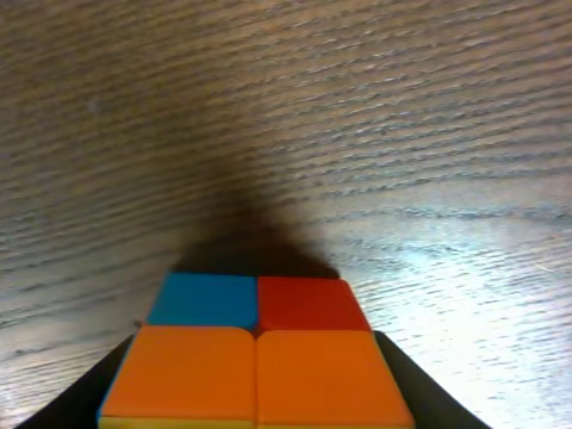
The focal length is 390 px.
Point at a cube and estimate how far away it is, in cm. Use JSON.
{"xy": [325, 385], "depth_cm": 6.7}
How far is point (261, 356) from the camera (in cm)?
7.3
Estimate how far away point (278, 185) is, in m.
0.099
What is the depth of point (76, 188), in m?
0.099
